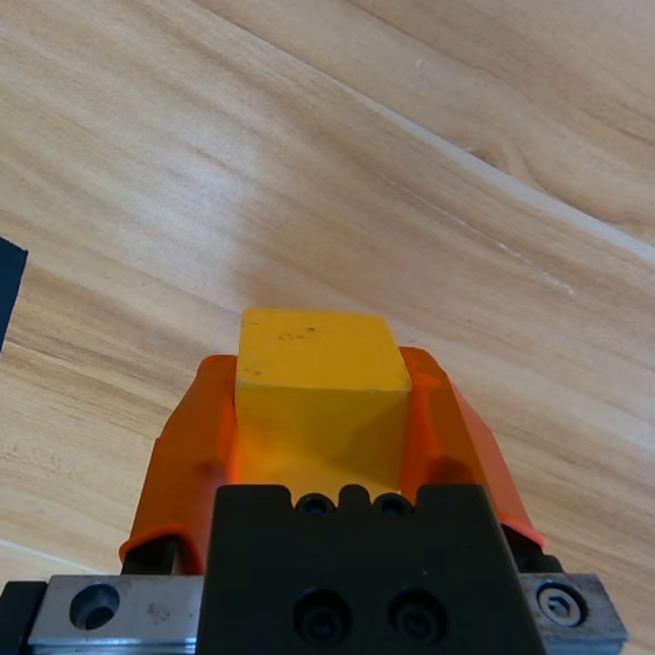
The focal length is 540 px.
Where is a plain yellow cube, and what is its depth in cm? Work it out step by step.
Pixel: (322, 375)
Opposite edges: (237, 402), (407, 409)
Apparent size = sqrt((407 - 237)**2 + (409 - 402)**2) = 170 px
True size ~ 3.9 cm
Depth = focal length * true size / apparent size = 540 * 3.9 / 170 = 12.4 cm
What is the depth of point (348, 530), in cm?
7.5
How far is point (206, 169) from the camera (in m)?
0.160
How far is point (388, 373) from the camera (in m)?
0.126
